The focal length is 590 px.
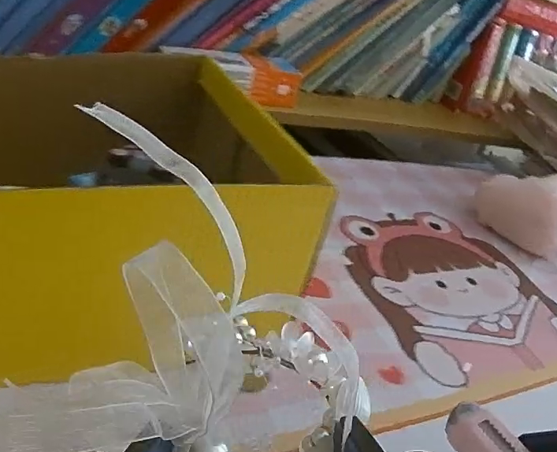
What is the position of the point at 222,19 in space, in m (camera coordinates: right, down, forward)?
(-0.058, -0.223, 0.603)

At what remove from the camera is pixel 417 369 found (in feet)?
1.225

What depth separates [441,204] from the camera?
0.616 meters

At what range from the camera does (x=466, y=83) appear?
781 millimetres

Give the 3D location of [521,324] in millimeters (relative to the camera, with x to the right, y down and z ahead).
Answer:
(202, 78, 454)

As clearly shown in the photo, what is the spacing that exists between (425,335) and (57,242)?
26.9 centimetres

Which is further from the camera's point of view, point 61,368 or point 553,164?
point 553,164

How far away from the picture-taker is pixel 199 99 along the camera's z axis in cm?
45.5

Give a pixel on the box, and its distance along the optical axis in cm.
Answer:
(67, 257), 25.1 cm

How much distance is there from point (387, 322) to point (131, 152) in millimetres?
212

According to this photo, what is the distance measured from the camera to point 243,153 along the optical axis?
385mm

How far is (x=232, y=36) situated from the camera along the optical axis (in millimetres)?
616

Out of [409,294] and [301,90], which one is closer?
[409,294]

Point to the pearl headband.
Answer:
(256, 376)

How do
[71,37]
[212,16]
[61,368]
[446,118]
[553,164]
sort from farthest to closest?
[446,118] > [553,164] > [212,16] > [71,37] > [61,368]

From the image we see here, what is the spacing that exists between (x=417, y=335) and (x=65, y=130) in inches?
11.95

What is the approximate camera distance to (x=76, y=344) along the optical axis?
28.1 centimetres

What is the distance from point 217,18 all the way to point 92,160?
24.1 centimetres

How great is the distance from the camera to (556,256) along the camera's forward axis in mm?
588
